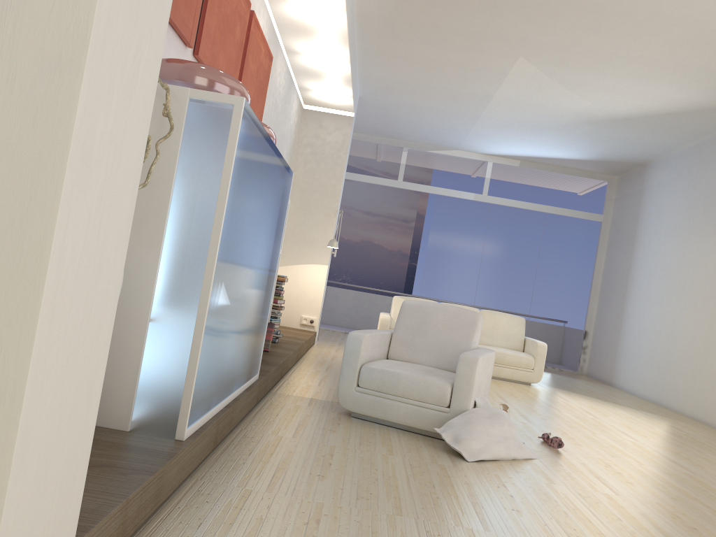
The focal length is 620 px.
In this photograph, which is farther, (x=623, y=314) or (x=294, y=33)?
(x=623, y=314)

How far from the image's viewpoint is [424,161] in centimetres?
1218

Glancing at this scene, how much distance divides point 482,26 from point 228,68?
2.81 m

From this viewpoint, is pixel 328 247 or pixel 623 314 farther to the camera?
pixel 623 314

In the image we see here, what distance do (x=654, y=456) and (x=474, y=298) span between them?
21.3 ft

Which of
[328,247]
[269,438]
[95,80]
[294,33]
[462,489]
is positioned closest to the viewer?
[95,80]

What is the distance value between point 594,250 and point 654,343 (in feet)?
9.16

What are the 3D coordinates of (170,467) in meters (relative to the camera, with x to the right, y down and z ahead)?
(-0.67, 0.71, 2.23)

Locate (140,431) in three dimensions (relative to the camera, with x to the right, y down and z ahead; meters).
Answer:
(-0.87, 0.65, 2.47)

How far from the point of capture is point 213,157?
249cm

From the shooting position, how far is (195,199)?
8.17 ft

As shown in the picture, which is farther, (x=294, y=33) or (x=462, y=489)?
(x=294, y=33)

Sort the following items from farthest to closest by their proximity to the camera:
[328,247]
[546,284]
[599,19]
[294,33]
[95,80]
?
[546,284] → [328,247] → [294,33] → [599,19] → [95,80]

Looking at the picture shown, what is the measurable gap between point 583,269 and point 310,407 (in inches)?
319

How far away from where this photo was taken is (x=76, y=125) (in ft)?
3.80

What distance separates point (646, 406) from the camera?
778 centimetres

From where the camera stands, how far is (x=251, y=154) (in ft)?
9.17

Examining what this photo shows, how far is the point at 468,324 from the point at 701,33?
342cm

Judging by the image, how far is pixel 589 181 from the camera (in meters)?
11.4

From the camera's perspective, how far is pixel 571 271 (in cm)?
1107

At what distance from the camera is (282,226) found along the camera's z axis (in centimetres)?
407

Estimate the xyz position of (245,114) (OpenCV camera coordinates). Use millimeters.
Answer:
(-464, -638, 2565)

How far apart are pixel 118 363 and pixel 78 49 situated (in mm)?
1587
